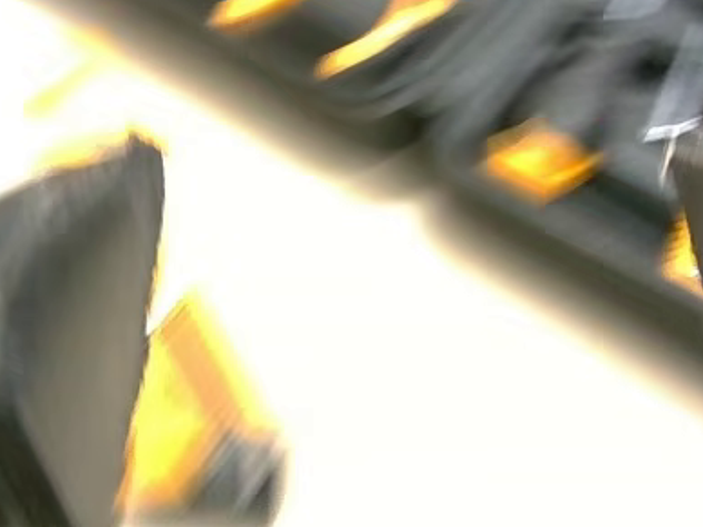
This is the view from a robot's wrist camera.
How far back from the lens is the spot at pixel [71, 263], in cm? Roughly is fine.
7 centimeters

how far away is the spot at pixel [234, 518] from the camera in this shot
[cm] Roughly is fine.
15 centimeters

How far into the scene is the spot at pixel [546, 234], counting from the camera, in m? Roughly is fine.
0.18 meters

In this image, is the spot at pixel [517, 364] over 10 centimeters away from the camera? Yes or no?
yes

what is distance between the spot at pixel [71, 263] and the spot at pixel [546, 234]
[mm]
140 millimeters

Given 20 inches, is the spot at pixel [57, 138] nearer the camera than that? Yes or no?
yes

